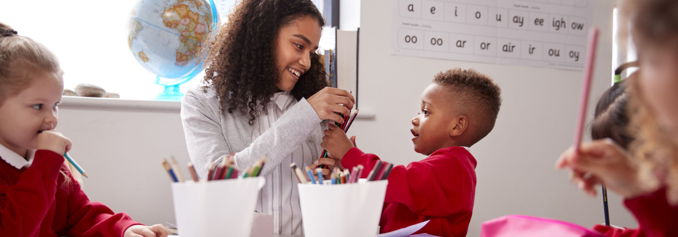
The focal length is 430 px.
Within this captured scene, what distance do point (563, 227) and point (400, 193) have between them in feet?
1.44

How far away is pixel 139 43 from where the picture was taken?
4.67 ft

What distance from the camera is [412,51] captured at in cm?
175

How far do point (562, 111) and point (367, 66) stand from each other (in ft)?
3.19

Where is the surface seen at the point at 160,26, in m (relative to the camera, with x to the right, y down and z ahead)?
(-0.58, -0.30, 1.41)

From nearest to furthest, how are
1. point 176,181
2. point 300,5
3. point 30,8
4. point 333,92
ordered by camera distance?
point 176,181 → point 333,92 → point 300,5 → point 30,8

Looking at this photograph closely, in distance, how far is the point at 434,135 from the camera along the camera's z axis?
1155 millimetres

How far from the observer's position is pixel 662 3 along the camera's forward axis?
0.97 feet

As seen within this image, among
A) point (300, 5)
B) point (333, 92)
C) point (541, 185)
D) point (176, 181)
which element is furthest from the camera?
point (541, 185)

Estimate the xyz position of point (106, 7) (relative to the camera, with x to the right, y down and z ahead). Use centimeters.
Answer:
(-91, -44, 171)

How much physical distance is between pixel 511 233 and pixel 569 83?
5.64 ft

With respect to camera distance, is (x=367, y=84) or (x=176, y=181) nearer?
(x=176, y=181)

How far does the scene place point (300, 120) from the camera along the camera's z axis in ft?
3.32

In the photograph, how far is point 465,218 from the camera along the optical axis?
983 millimetres

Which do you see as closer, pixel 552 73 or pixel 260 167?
pixel 260 167

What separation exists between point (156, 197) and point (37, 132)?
702 millimetres

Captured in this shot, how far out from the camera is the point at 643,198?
41cm

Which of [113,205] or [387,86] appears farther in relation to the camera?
[387,86]

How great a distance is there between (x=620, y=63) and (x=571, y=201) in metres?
1.37

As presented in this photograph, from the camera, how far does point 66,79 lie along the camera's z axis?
1.62m

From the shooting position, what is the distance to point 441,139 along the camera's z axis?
1.16 metres

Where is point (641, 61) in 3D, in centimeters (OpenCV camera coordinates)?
(23, -4, 33)

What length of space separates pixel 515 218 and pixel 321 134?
857mm
